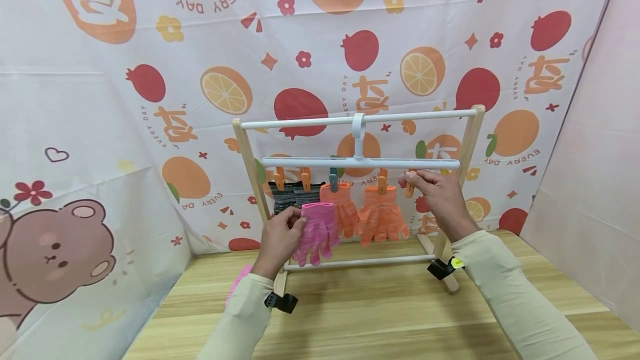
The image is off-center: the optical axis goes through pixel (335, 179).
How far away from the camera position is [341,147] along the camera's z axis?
0.563 m

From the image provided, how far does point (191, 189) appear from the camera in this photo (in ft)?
1.971

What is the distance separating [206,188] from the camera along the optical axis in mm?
603

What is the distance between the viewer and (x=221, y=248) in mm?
713

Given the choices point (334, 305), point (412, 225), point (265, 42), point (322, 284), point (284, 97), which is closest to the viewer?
point (265, 42)

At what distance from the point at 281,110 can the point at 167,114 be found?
24.5cm

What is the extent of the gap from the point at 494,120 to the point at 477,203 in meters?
0.276

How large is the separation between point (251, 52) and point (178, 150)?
0.296m

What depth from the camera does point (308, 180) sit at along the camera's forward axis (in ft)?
1.525

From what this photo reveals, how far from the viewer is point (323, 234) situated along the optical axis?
50.4 cm

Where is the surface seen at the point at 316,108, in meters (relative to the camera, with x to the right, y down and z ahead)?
(-0.040, -0.167, 0.502)

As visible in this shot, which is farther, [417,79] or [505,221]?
[505,221]

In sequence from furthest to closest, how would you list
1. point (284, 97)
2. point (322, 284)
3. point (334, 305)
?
point (322, 284), point (334, 305), point (284, 97)

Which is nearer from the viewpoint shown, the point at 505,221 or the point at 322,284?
the point at 322,284

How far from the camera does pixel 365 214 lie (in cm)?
51.0

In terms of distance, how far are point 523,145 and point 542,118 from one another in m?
0.081

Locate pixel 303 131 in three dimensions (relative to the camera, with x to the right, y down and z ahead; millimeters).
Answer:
(-72, -121, 533)

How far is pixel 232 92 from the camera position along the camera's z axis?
487 millimetres

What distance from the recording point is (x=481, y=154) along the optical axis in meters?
0.644

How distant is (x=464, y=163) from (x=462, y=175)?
0.092 feet

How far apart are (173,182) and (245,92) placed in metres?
0.315

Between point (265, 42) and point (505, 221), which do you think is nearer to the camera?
point (265, 42)

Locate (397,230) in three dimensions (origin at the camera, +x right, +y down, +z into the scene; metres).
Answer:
(0.142, 0.129, 0.532)
